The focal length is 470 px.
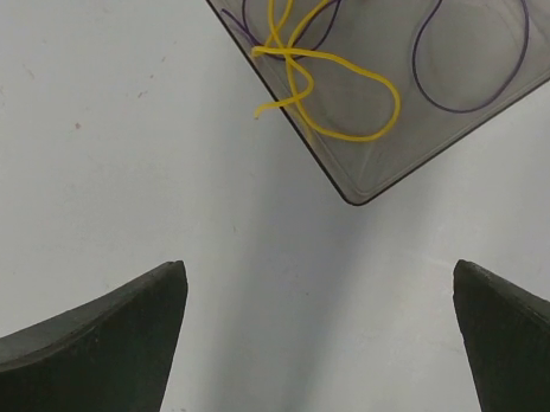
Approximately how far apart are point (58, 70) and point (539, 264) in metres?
0.376

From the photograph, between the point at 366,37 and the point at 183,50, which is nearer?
the point at 366,37

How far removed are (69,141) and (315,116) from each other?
19.3 cm

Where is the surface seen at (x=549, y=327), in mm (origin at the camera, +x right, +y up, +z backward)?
(53, -23, -84)

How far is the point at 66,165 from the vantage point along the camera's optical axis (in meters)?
0.374

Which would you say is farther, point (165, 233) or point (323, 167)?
point (165, 233)

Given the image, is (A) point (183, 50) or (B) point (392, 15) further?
(A) point (183, 50)

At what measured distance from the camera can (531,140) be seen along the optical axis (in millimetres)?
288

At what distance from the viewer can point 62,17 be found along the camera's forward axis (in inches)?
14.29

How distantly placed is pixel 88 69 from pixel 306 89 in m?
0.167

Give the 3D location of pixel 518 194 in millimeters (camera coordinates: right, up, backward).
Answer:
(162, 8, -293)

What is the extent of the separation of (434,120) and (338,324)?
0.159 m

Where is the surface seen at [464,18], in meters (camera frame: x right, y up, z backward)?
(0.122, 0.121, -0.290)

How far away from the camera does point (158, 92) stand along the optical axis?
0.350 meters

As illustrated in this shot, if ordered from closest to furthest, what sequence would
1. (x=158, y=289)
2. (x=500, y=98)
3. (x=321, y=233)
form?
(x=158, y=289)
(x=500, y=98)
(x=321, y=233)

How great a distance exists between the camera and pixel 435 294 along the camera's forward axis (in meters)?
0.314

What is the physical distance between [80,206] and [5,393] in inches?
12.89

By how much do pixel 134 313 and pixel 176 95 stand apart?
10.22 inches

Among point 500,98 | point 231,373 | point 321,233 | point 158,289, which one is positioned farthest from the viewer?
point 231,373

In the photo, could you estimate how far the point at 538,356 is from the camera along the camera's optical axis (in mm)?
86

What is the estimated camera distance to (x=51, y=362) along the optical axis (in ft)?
0.262

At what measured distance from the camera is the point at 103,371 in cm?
9.7

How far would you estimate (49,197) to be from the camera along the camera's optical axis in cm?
38.1
